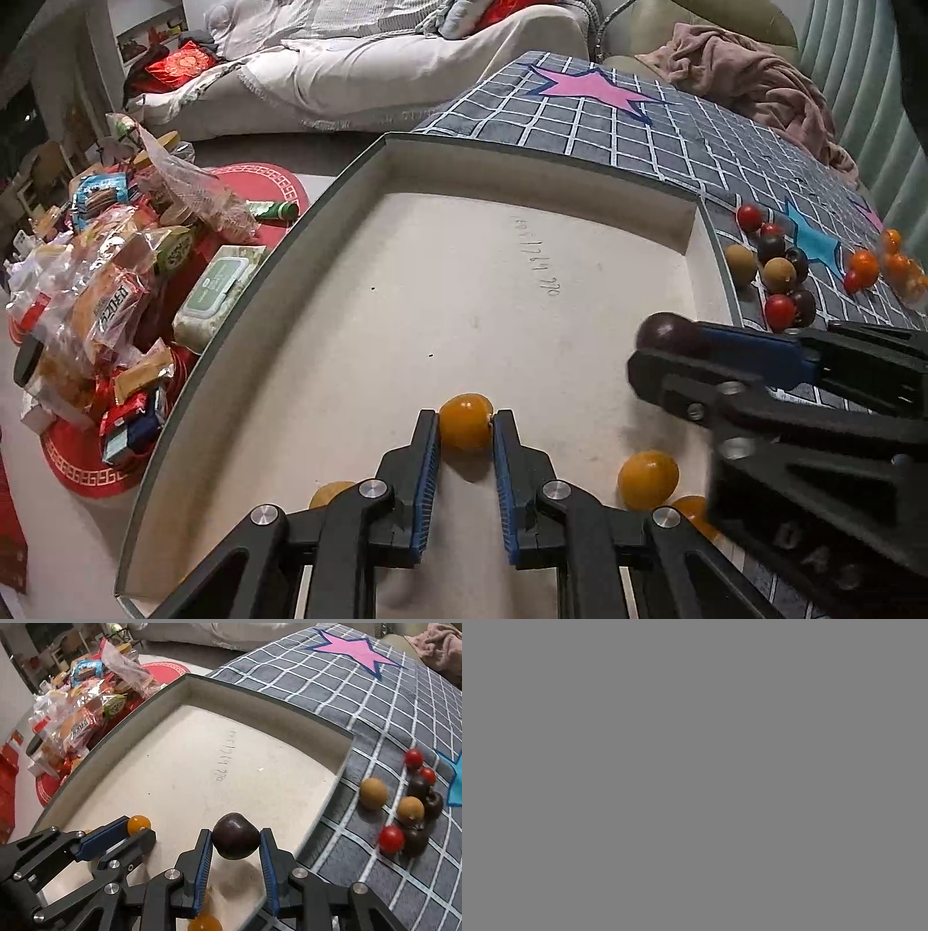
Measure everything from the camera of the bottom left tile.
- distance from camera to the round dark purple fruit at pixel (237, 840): 112 millimetres
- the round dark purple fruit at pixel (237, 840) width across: 28 millimetres
